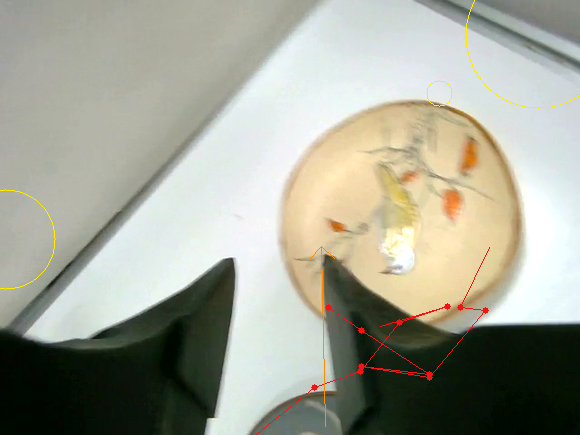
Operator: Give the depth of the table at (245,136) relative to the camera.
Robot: 429 mm
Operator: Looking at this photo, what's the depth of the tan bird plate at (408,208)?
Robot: 296 mm
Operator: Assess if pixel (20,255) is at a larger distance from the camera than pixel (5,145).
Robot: yes
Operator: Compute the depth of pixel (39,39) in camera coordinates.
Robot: 377 mm
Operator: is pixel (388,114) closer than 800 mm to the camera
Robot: yes
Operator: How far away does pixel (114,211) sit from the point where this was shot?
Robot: 566 mm
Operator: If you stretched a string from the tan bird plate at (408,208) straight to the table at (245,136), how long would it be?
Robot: 221 mm
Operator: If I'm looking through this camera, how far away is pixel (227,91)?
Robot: 473 mm
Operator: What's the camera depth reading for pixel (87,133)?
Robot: 467 mm
